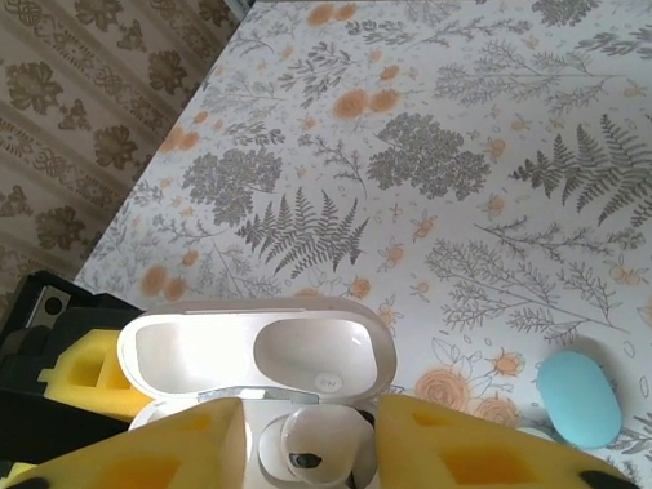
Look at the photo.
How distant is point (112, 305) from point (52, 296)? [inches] 0.8 inches
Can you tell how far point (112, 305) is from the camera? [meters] 0.174 meters
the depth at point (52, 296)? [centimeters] 16.5 centimeters
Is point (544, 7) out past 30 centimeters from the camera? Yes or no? yes
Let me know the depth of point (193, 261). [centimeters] 57.3 centimeters
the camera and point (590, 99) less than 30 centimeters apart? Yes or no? no
